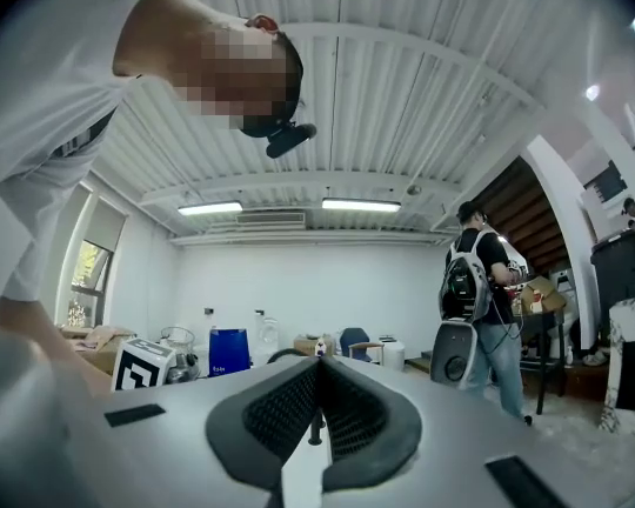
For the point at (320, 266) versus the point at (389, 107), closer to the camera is the point at (389, 107).
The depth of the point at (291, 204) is 3.11 m.
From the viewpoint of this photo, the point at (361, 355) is 2.18 m away.
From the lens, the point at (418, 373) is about 2.30 m away.
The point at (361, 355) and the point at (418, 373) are 1.18 m apart.
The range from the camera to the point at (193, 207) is 2.57 m.
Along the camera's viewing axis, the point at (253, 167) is 2.31 m out.
